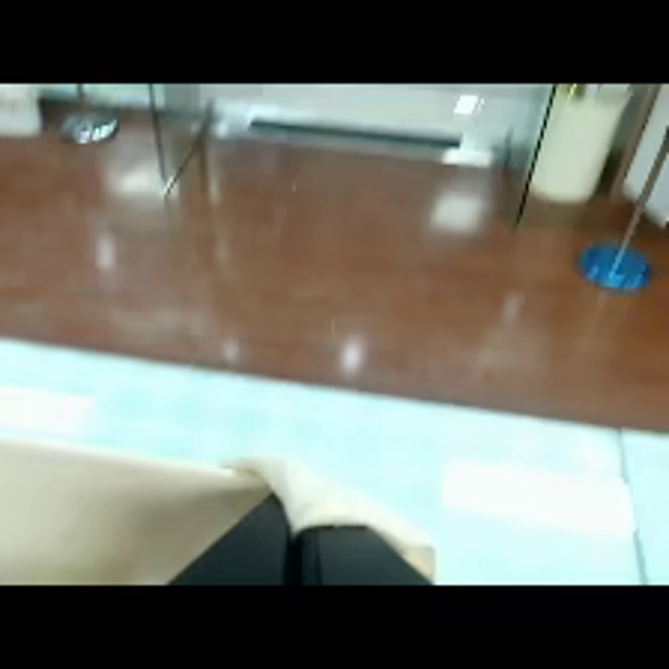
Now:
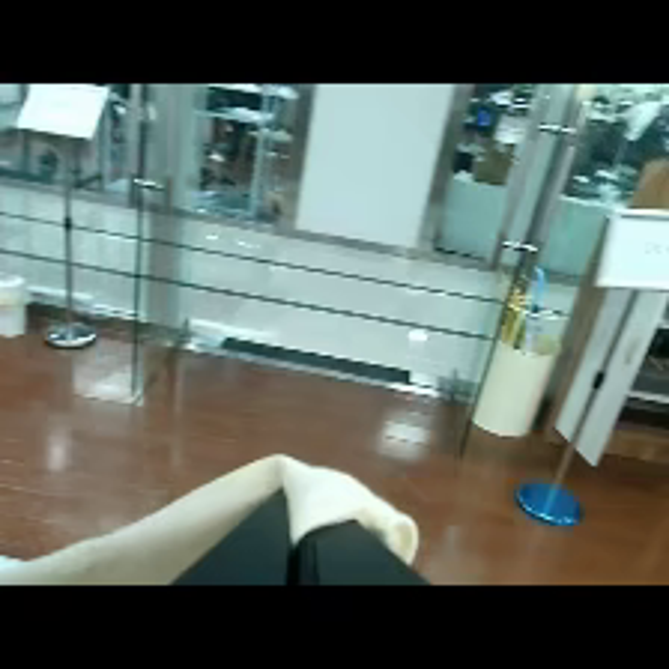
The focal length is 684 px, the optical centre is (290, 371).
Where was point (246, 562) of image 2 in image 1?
on the gripper
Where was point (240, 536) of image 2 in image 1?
on the gripper
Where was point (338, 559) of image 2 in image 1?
on the gripper
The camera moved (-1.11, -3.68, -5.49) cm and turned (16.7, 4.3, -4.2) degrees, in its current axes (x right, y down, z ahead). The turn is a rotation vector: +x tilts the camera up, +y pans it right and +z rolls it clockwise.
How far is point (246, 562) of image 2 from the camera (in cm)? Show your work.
Match in image 1: it moves with the camera, so can't triangulate
Depth by eye ≈ 13.9 cm
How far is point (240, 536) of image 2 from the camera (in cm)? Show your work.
Match in image 1: it moves with the camera, so can't triangulate
Depth by eye ≈ 15.4 cm
